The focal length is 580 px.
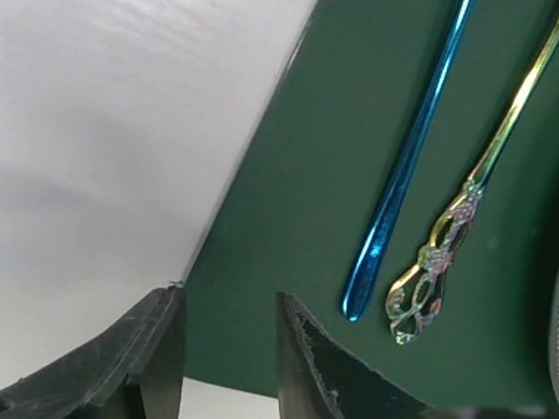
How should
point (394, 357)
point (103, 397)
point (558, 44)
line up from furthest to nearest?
point (394, 357)
point (558, 44)
point (103, 397)

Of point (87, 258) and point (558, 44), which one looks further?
point (558, 44)

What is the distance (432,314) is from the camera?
22.8cm

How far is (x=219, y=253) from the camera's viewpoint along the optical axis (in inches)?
7.46

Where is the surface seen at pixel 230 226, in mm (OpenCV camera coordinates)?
(-16, 6, 187)

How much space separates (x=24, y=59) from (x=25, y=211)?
0.043 metres

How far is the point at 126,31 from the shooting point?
0.514 ft

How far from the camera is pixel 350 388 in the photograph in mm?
83

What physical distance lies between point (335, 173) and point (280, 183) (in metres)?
0.019

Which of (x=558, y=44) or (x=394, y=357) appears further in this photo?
(x=394, y=357)

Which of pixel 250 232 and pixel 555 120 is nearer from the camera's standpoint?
pixel 250 232

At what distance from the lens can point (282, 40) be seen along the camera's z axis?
173 mm

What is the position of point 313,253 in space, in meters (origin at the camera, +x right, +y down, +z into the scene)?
(0.012, 0.015, 0.202)

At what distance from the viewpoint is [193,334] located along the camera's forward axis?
0.644 ft

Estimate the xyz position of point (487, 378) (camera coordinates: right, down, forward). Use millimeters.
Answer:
(92, 75, 256)

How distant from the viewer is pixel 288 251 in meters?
0.198

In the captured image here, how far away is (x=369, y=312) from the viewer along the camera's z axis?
219 mm

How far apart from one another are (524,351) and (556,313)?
0.128 ft

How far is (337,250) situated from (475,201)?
2.18 inches

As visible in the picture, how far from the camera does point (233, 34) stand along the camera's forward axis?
16.7cm

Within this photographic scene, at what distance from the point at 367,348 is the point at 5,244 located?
137 mm

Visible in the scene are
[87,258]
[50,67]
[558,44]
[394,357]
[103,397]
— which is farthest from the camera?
[394,357]

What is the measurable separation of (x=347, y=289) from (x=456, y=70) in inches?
3.31
